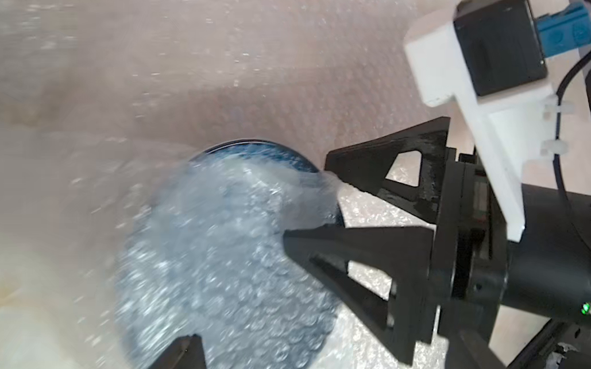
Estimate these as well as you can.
How far does the camera sit from point column 533, row 123? Measure in cm. Digits only.

14.7

what depth is the blue-and-white bowl at pixel column 230, row 287 at
Measure in cm. Digits only.

18.5

Quick sanity check: point column 45, row 117 more than 30cm out from the camera? Write 1 for yes and 0 for no.

0

Depth check: which is nearer the camera, point column 282, row 341 or point column 145, row 260?

point column 145, row 260

depth check: point column 95, row 205 beyond point column 397, row 281? Write 1 for yes and 0 for no.

1

I'd like the distance from the camera to point column 390, row 294. Measure in cm. Digits only.

17.2

